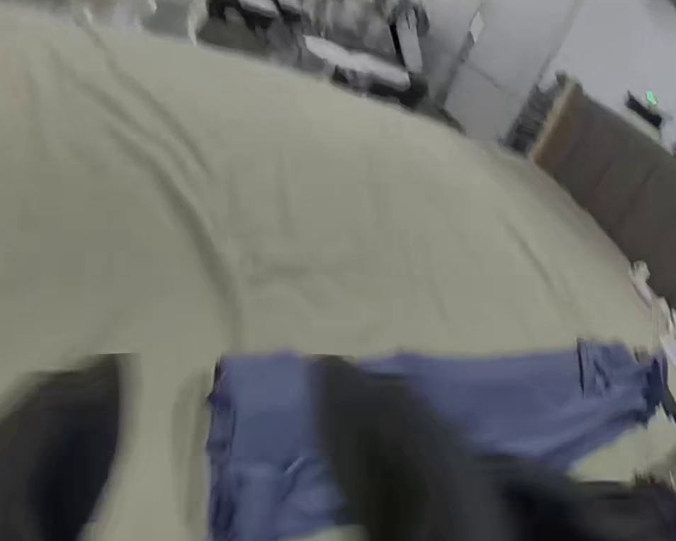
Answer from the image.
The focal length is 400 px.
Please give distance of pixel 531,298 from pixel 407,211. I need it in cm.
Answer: About 25.5 centimetres.
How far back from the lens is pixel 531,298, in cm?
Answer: About 63.5 centimetres.
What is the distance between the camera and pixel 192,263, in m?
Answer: About 0.357 metres.
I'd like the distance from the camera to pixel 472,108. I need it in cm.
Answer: About 331.7 centimetres.
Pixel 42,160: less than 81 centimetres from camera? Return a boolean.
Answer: True
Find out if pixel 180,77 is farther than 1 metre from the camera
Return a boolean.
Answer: False
